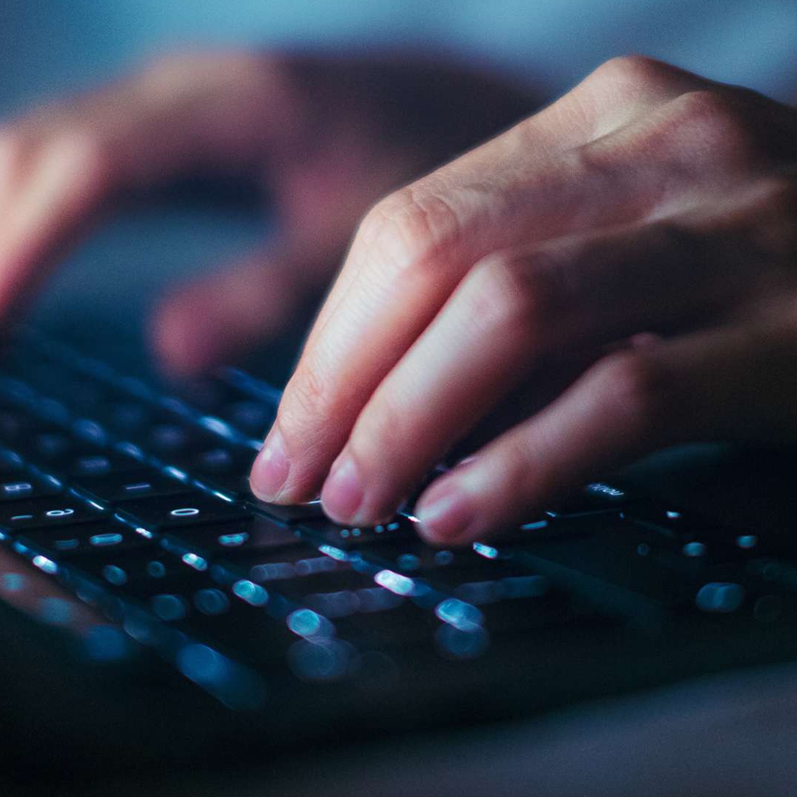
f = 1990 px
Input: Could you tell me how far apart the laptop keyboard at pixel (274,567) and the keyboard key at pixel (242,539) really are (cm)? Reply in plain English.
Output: The distance is about 1.9 cm.
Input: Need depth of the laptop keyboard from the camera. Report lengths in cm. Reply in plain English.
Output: I'd say 33.1 cm.
